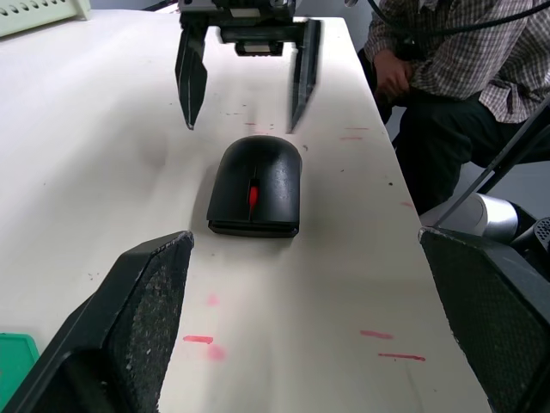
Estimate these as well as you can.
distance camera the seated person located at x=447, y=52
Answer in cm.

83.6 centimeters from the camera.

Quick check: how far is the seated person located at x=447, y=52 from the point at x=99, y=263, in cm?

approx 93.5 centimeters

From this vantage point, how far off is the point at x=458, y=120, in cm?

Estimated at 87.6 centimeters.

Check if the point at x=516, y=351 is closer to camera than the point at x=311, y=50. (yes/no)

Yes.

